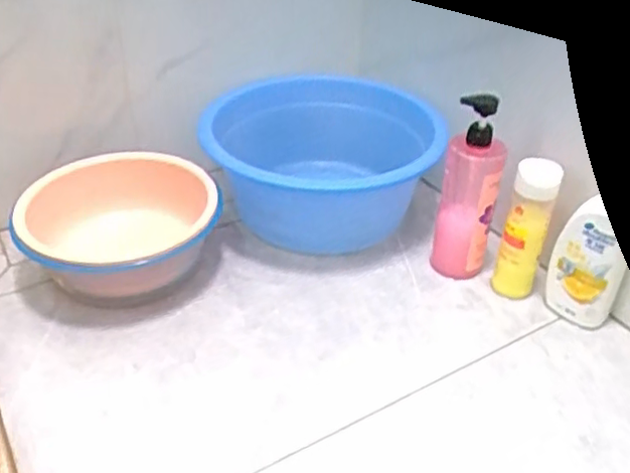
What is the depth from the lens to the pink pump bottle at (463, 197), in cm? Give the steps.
Edges: (490, 93), (449, 278)
Actual size parallel to the image plane ≈ 26.7 cm
Size in the image = √((490 − 449)² + (278 − 93)²) = 189 px
Focal length ≈ 650 px
Distance = focal length × actual size ÷ size in the image = 650 × 26.7 ÷ 189 = 91.8 cm
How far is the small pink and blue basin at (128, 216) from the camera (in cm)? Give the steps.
Edges: (9, 217), (219, 217)
Actual size parallel to the image plane ≈ 31.5 cm
Size in the image = 219 − 9 = 210 px
Distance = focal length × actual size ÷ size in the image = 650 × 31.5 ÷ 210 = 97.5 cm
